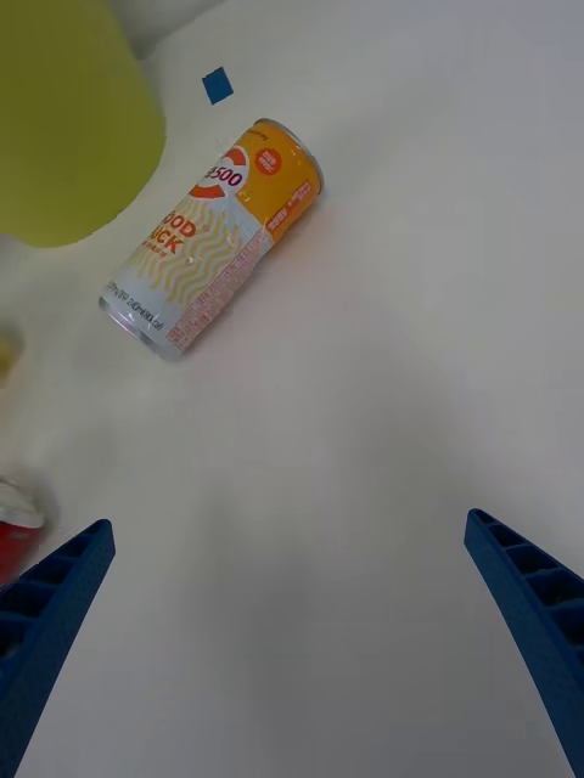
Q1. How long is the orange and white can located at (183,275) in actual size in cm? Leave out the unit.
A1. 12.8

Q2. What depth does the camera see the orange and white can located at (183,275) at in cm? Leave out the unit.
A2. 23.6

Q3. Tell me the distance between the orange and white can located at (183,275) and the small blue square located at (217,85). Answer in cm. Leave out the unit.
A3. 21.3

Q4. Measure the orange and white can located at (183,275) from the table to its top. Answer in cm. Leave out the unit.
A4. 5.4

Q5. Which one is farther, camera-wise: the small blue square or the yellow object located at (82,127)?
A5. small blue square

